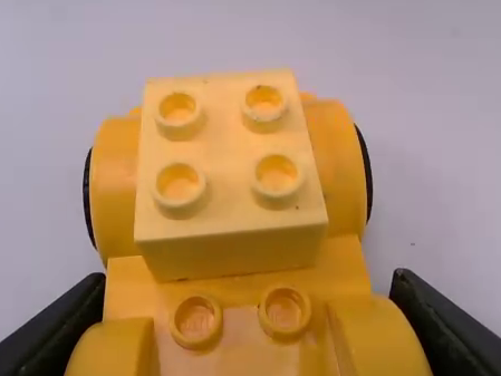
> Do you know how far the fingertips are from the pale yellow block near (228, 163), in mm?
37
